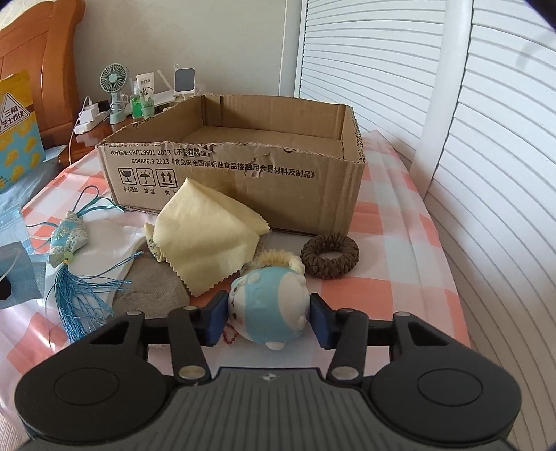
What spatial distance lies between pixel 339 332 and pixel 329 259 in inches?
4.02

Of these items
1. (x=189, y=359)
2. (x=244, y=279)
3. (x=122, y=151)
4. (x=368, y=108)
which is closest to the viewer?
(x=189, y=359)

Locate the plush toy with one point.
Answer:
(268, 312)

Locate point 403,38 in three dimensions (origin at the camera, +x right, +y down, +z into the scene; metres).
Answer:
(0.254, -0.379, 0.330)

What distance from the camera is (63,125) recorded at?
615mm

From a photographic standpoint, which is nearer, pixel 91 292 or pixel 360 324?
pixel 360 324

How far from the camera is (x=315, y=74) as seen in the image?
74.8cm

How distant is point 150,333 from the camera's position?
0.275 ft

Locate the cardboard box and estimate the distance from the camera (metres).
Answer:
(243,180), 0.204 metres

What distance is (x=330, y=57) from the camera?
0.616 meters

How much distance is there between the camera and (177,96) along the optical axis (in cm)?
77.8

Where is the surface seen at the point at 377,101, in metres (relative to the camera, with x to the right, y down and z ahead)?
(0.235, -0.296, 0.470)

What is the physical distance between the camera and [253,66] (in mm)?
870

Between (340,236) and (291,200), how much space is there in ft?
0.167

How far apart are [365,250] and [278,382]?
185 mm

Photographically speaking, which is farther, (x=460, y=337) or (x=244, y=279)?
(x=460, y=337)

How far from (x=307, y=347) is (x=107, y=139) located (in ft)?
0.883

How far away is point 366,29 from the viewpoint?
422 mm

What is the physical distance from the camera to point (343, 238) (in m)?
0.210
